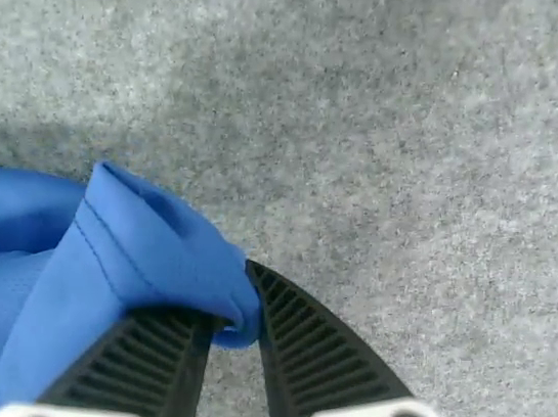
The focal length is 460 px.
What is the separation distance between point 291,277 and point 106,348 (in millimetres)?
100

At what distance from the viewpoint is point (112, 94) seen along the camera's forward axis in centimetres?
16.2

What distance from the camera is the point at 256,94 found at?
165 mm

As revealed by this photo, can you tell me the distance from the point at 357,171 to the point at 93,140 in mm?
97

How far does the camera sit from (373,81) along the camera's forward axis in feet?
0.547

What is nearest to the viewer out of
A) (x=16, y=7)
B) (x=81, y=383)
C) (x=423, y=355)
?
(x=81, y=383)

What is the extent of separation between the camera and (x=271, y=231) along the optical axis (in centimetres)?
17.7

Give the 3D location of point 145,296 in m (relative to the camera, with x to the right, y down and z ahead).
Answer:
(-0.029, 0.019, 0.102)

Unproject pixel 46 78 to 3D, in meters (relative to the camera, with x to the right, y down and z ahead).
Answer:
(-0.080, -0.045, 0.159)

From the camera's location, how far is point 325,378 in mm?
89

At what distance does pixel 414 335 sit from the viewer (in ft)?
0.629

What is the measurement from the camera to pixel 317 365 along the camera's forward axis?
9.3cm

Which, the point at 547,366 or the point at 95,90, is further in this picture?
the point at 547,366

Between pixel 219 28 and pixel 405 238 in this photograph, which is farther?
pixel 405 238

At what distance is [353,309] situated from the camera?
187mm

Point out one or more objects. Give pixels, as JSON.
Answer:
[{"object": "blue shirt", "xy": [121, 245]}]

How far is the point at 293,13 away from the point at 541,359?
0.570 ft

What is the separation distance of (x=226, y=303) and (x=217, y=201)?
0.065m
